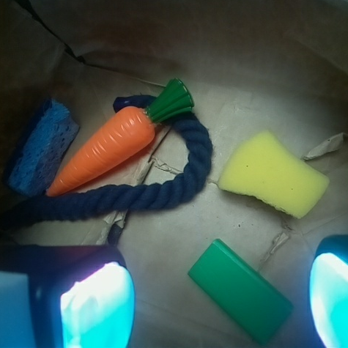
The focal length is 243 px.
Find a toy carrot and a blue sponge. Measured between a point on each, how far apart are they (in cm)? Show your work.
Toy carrot: pixel (109, 149), depth ≈ 15.9 cm
Blue sponge: pixel (41, 146), depth ≈ 16.3 cm
Difference across the image ≈ 5.0 cm
Depth difference = 16.3 - 15.9 = 0.4 cm
Total distance = √(difference across the image² + depth difference²) = √(5.0² + 0.4²) = 5.0 cm
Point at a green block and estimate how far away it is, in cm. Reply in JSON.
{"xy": [238, 291], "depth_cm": 14.4}
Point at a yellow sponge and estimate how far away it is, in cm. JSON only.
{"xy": [273, 174], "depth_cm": 13.4}
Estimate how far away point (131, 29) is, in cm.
16.4
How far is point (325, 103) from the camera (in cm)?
16.5
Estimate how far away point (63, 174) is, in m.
0.168
